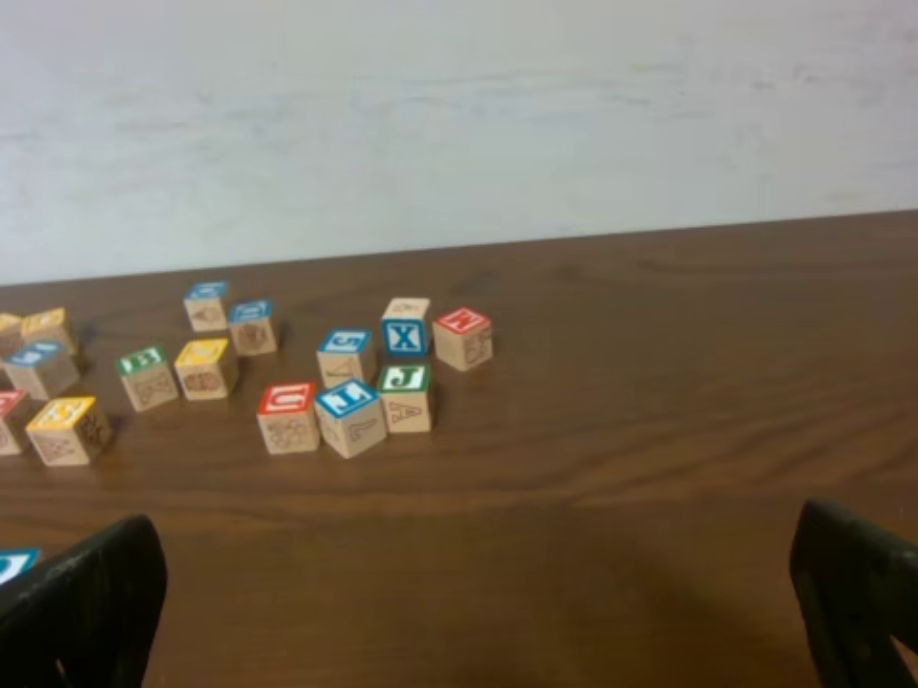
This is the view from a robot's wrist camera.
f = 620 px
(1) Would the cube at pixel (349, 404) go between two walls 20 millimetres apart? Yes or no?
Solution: no
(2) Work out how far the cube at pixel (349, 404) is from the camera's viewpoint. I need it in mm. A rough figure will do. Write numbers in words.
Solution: three hundred fifty-six millimetres
